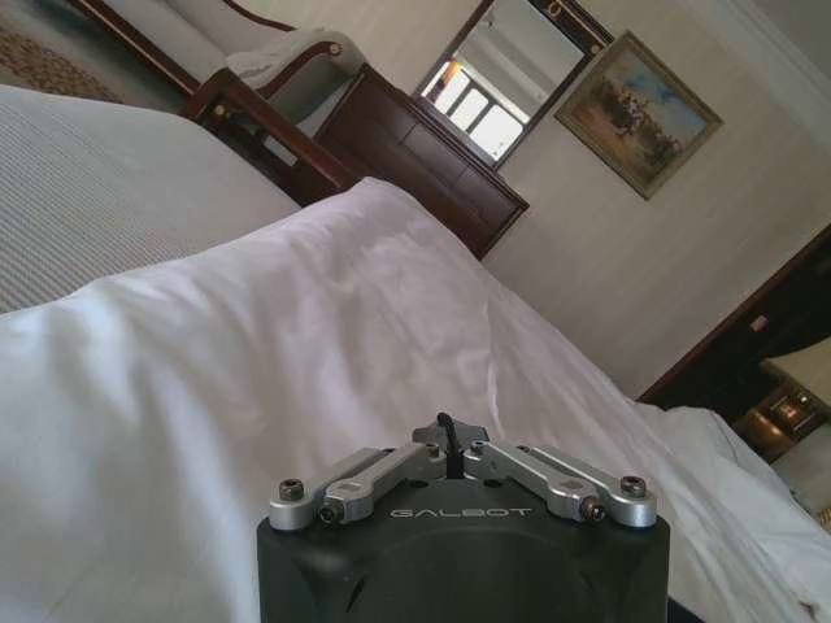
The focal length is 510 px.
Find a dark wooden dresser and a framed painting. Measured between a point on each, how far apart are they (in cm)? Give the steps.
Dark wooden dresser: at (377, 130), depth ≈ 277.8 cm
Framed painting: at (639, 117), depth ≈ 309.5 cm
Difference in the image plane ≈ 158.0 cm
Depth difference = 309.5 - 277.8 = 31.7 cm
Distance = sqrt(difference in the image plane^2 + depth difference^2) = sqrt(158.0^2 + 31.7^2) = 161.1 cm
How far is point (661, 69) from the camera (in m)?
3.013
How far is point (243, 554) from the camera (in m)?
0.199
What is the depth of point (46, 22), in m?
2.463
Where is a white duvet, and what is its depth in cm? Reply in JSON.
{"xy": [205, 377], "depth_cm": 26.5}
